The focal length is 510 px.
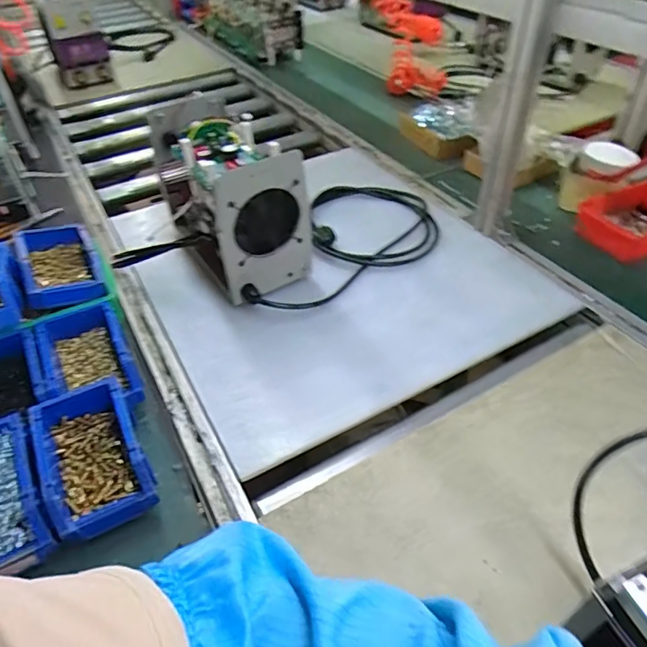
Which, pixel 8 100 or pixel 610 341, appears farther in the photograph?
pixel 8 100

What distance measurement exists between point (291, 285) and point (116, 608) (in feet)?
2.271

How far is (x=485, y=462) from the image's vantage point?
63.2 cm

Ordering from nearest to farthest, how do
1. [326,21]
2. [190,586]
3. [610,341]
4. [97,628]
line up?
[97,628], [190,586], [610,341], [326,21]

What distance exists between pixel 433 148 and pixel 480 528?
89.1 cm

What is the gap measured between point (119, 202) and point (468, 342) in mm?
925

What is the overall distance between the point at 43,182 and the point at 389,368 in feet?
3.056

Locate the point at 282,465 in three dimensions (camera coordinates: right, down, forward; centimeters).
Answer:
(-5.2, 18.1, 64.9)

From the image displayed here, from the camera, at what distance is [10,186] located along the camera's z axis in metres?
1.056

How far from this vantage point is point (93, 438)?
61.8 cm

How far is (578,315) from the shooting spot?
2.668ft

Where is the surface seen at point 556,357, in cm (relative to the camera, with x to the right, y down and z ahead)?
(33.7, 4.9, 74.0)

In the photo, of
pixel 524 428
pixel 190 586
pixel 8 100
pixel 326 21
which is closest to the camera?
pixel 190 586

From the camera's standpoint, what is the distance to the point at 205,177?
2.656ft

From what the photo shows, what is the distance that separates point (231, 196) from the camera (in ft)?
2.357

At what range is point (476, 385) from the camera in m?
0.730

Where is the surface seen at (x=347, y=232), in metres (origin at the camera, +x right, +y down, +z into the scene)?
(0.047, -0.175, 0.988)

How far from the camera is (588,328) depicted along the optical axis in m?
0.797

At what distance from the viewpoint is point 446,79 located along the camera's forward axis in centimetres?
148.5

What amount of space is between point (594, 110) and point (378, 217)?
88.2 cm

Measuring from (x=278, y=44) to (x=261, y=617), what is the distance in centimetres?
181.2

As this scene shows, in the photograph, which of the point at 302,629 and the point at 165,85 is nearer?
the point at 302,629

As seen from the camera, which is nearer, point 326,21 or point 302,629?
point 302,629
